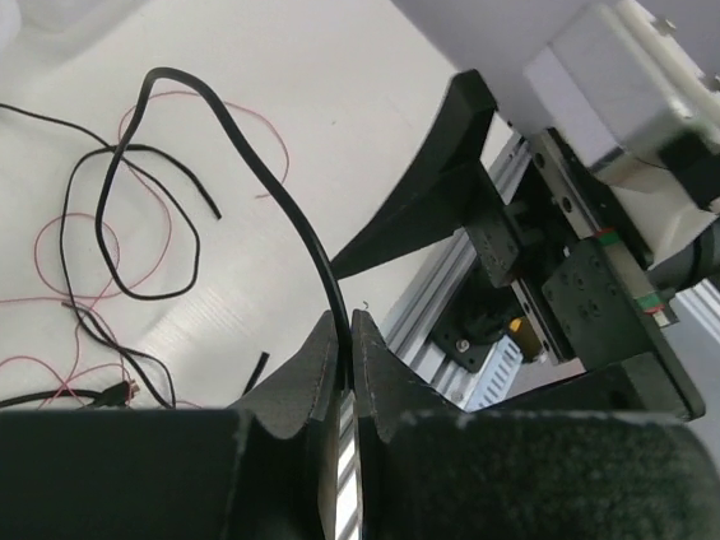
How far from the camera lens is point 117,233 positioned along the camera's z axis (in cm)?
42.7

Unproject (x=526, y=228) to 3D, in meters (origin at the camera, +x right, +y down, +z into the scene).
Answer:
(0.074, -0.018, 0.222)

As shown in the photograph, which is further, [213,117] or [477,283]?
[477,283]

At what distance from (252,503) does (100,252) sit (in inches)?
16.94

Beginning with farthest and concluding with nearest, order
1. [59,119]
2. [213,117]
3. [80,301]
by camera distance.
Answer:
[213,117] > [59,119] > [80,301]

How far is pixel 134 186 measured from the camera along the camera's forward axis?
17.50 inches

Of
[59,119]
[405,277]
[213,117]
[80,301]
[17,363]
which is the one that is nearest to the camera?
[17,363]

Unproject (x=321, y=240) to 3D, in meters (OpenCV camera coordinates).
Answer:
(-0.040, -0.031, 0.518)

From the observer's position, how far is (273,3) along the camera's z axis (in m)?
0.574

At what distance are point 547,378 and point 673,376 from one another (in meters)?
0.486

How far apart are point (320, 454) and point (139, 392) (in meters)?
0.378

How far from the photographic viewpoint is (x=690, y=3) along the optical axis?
0.551 metres

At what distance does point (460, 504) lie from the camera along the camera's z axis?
3.0 centimetres

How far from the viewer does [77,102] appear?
441mm

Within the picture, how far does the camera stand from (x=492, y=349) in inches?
22.78

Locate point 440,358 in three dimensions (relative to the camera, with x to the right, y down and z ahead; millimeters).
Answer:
(87, 96, 545)

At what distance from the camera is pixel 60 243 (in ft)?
1.315

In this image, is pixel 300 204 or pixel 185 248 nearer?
pixel 185 248

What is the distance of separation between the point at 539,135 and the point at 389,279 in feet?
1.181

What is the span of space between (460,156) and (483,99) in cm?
2.5

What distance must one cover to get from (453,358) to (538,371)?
12.7cm

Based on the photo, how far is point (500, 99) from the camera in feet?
2.461

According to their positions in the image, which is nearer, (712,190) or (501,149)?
(712,190)
